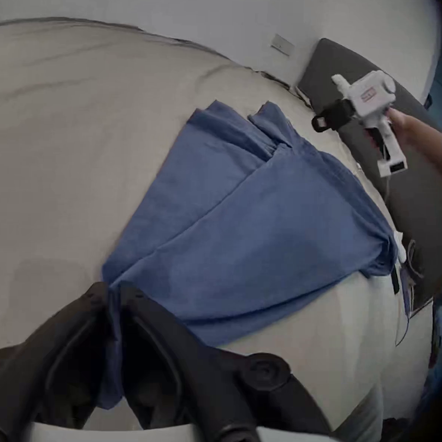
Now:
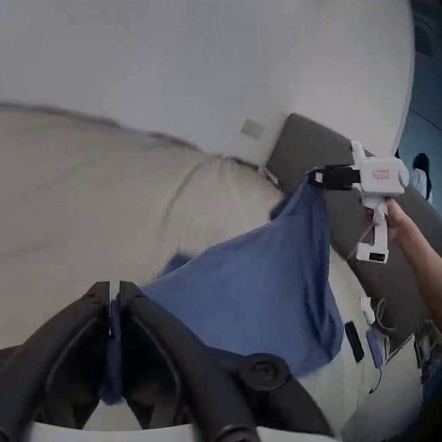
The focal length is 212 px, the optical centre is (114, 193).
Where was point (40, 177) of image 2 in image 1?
[61, 52]
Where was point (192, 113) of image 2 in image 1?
[218, 22]
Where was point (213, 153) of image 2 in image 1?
[243, 65]
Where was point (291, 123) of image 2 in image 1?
[322, 48]
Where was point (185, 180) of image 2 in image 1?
[216, 71]
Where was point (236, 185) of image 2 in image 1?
[268, 90]
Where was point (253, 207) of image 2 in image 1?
[288, 108]
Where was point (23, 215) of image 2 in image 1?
[43, 72]
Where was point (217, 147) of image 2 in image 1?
[246, 60]
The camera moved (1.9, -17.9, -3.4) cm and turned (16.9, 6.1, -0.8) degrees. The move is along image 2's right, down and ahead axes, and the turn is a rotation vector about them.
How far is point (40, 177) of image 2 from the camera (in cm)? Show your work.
In image 1: (61, 52)
Lens distortion: too large to triangulate
Depth: about 56.7 cm
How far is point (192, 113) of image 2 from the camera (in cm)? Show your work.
In image 1: (218, 22)
Lens distortion: too large to triangulate
Depth: about 118.5 cm
